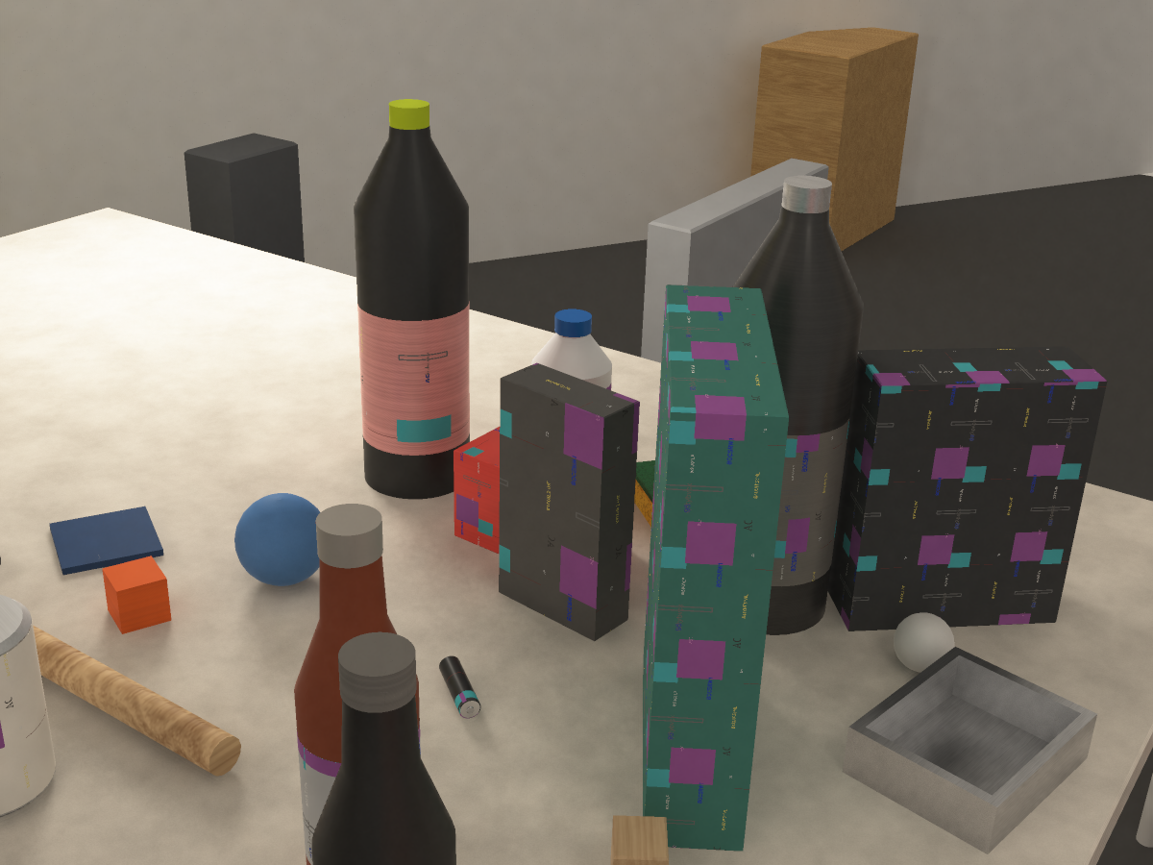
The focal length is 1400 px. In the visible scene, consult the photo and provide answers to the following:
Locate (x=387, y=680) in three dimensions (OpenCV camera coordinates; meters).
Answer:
(-0.072, 0.095, 0.536)

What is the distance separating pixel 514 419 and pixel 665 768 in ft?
0.922

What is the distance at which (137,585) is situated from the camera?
3.109 ft

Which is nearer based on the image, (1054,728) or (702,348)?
(702,348)

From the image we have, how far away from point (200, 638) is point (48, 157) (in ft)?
8.556

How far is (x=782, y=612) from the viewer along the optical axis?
970 mm

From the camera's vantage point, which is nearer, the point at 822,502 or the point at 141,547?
the point at 822,502

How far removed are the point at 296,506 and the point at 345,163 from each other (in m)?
2.720

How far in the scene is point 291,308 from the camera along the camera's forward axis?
4.976ft

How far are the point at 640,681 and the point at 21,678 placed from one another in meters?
0.381

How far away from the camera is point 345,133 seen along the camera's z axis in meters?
3.547

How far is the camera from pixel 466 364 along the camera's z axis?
112.3 centimetres

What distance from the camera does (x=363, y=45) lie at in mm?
3477

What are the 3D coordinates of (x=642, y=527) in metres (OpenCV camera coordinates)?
(0.052, 0.075, 1.109)

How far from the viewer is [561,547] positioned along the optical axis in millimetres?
955

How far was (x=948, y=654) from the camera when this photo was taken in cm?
90.4

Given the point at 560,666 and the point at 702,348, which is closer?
the point at 702,348
